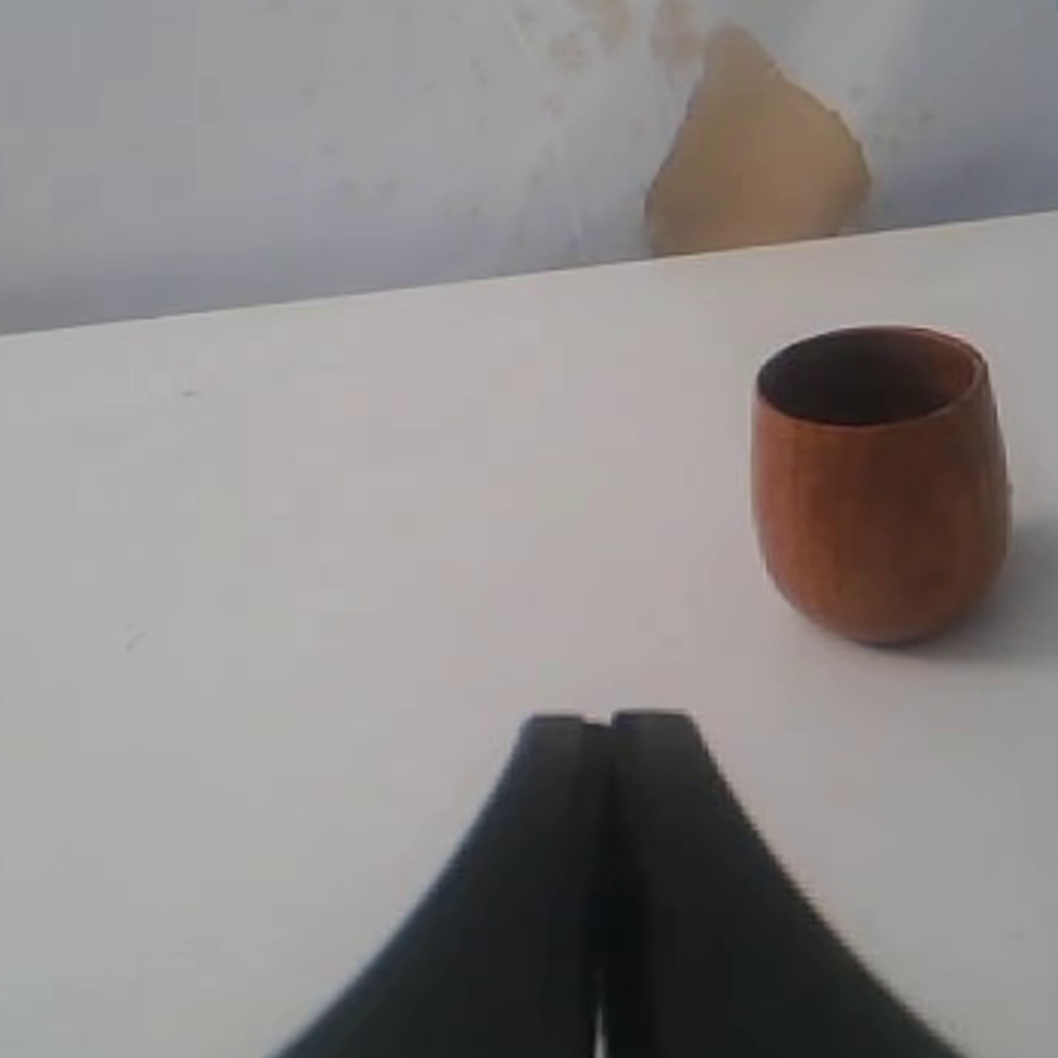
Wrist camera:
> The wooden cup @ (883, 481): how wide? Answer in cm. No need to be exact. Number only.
7
